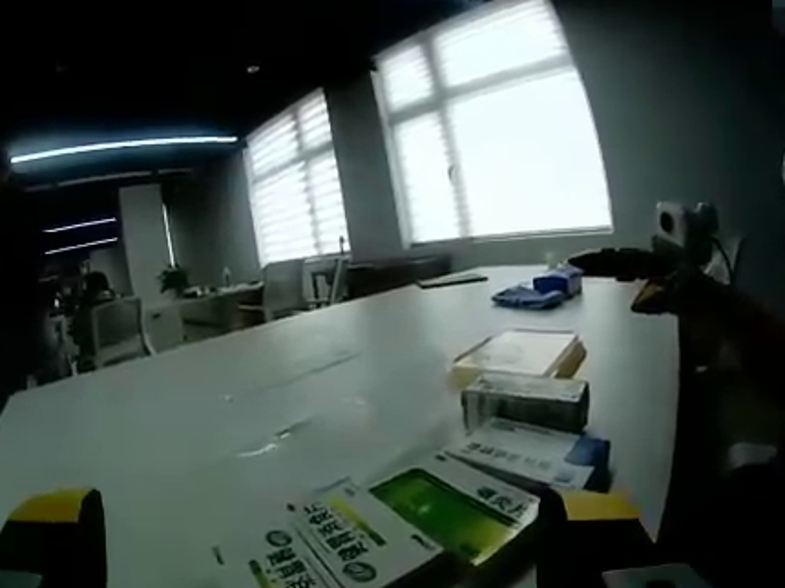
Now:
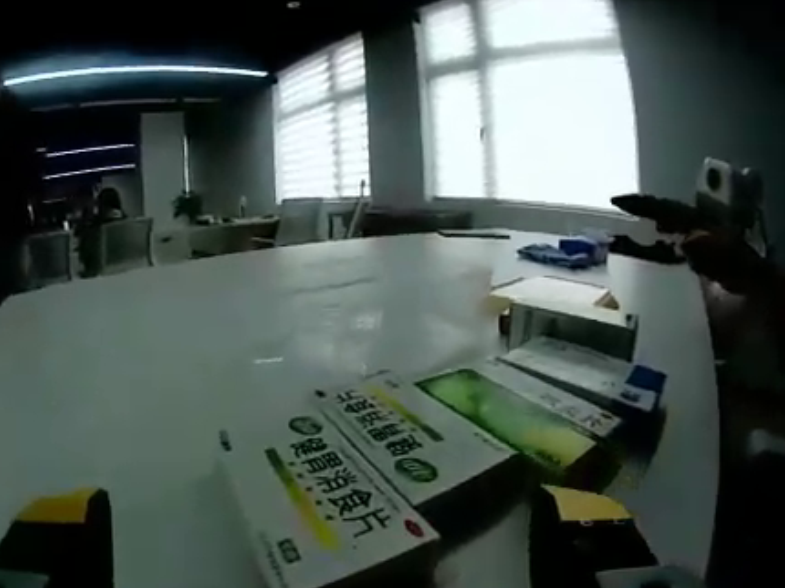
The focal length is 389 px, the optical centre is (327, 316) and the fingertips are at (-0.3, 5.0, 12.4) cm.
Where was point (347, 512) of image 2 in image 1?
out of view
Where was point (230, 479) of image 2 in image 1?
[223, 587]
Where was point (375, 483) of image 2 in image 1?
[328, 584]
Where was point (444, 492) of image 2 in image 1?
out of view
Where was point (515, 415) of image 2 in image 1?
[451, 512]
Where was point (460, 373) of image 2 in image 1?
[411, 473]
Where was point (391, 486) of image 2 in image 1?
[340, 586]
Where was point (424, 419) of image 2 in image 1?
[372, 525]
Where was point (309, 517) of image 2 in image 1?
out of view
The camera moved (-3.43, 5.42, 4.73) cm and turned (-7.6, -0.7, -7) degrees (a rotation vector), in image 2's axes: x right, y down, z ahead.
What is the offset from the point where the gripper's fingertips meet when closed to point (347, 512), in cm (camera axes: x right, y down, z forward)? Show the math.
In image 1: out of view, so can't triangulate
Estimated depth: about 13.5 cm
Right of the camera: about 0.7 cm
Down from the camera: about 7.5 cm
From the fingertips = (right, down, depth) - fingertips = (0.7, 7.5, 13.5) - (-0.3, 5.0, 12.4) = (1.0, 2.5, 1.1) cm
Between the fingers? no
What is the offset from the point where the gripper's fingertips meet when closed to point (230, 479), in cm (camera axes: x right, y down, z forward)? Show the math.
In image 1: (223, 587)
Lens distortion: too large to triangulate
Estimated depth: about 15.6 cm
Right of the camera: about -4.2 cm
Down from the camera: about 7.1 cm
From the fingertips = (right, down, depth) - fingertips = (-4.2, 7.1, 15.6) - (-0.3, 5.0, 12.4) = (-3.9, 2.1, 3.2) cm
Between the fingers? no
